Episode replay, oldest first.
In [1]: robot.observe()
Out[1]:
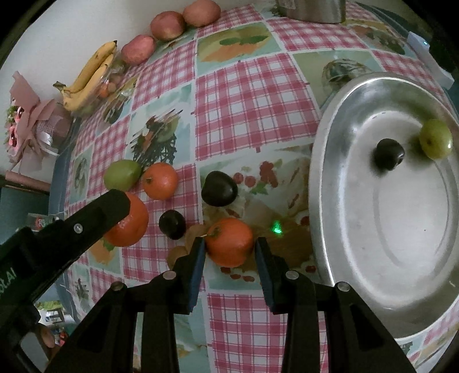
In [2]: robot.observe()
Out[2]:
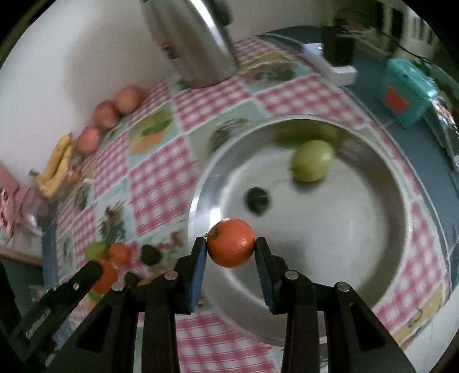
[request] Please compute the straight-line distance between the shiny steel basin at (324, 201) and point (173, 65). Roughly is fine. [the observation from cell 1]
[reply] 29 centimetres
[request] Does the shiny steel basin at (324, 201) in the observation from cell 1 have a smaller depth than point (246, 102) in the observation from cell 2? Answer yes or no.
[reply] Yes
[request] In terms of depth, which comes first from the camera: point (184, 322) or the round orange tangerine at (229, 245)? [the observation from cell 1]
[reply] The round orange tangerine at (229, 245)
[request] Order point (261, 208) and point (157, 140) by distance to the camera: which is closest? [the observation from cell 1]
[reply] Point (261, 208)
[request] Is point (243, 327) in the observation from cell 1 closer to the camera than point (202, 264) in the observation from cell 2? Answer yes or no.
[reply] No
